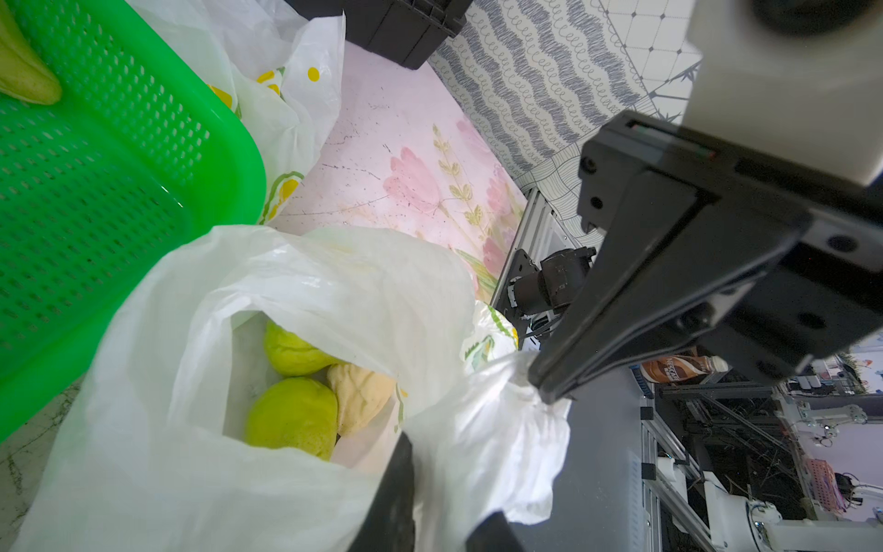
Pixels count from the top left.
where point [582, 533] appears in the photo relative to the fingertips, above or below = below
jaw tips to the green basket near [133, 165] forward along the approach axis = 202 millimetres
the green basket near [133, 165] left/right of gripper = left
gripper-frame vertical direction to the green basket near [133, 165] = up
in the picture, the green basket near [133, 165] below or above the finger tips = above
